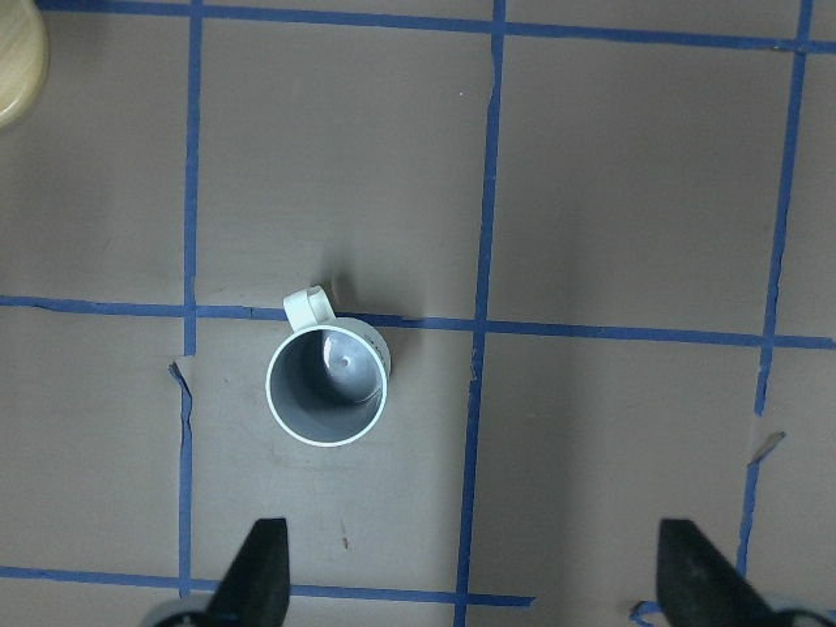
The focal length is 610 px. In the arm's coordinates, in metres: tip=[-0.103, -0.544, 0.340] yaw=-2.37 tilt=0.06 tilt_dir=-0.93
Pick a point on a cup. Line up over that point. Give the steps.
Cup: at (327, 384)
Where the gripper would land: (436, 364)
Gap right in the image ~ -0.092 m
Gap up in the image ~ -0.015 m
Image right, in the arm's axes = (cos(yaw), sin(yaw)) = (cos(-2.37), sin(-2.37)) = (-0.717, -0.697)
Image up, in the arm's axes = (-sin(yaw), cos(yaw)) = (0.697, -0.717)
Move = gap right * image right + gap up * image up = -0.092 * (-0.717, -0.697) + (-0.015) * (0.697, -0.717) = (0.056, 0.075) m
Goal = tip + move = (-0.103, -0.544) + (0.056, 0.075) = (-0.047, -0.469) m
Length of the move = sqrt(0.056**2 + 0.075**2) = 0.094 m
Lined up before the move (within 0.02 m)? 0.094 >= 0.02, so no
